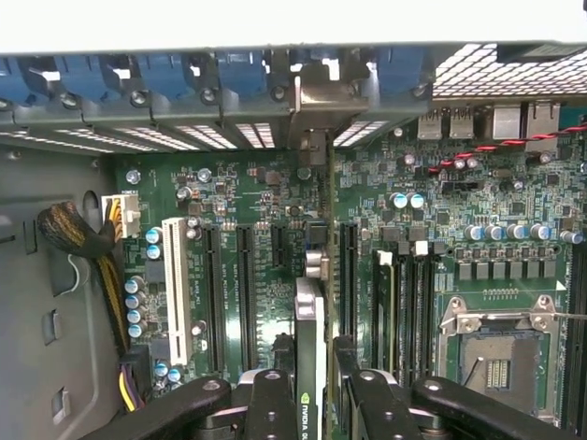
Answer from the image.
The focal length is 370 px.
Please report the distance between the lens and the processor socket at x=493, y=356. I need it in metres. 0.230 metres
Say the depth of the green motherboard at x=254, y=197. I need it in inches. 8.6 inches
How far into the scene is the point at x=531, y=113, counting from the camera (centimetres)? 18.9 centimetres
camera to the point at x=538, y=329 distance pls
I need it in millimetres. 226 millimetres
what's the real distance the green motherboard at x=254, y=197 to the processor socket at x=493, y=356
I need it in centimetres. 18.0 centimetres
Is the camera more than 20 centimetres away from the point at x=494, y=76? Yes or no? no
